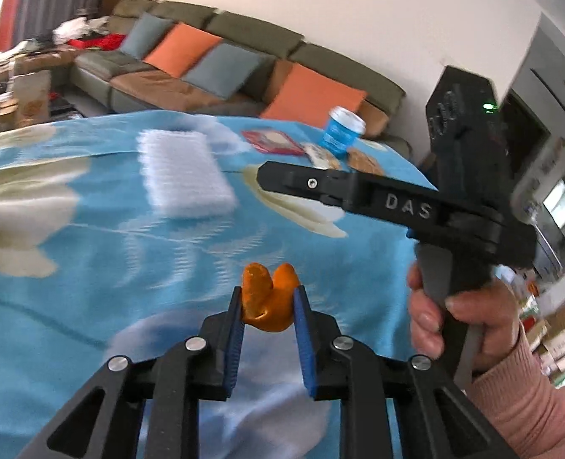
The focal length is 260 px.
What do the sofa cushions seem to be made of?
Fabric
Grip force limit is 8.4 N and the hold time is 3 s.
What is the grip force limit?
8.4 N
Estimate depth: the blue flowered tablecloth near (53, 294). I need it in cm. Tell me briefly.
Approximately 10.4 cm.
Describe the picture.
A black gripper holds a small, curled orange piece above a blue floral tablecloth, with a hand on a black device marked AVAS at the right and a sofa with orange and grey cushions behind.
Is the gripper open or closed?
Mostly closed, around something
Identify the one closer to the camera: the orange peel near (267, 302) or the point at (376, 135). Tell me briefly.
The orange peel near (267, 302), it seems.
